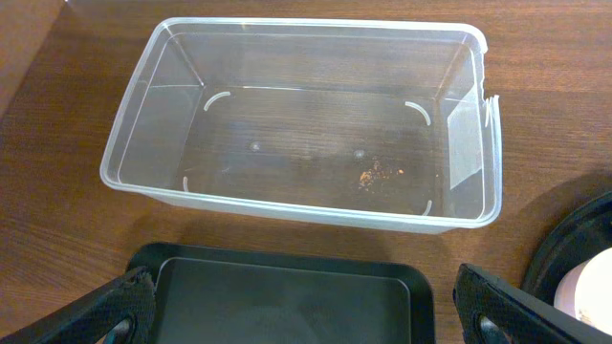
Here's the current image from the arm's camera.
(1) What's the forward offset of the shallow black tray located at 236,296 from the fingertips along the tool axis? Measure in centimeters.
Solution: Close to 14.6 centimetres.
(2) Must the jaws be moved left so they line up with the shallow black tray located at 236,296?
Solution: yes
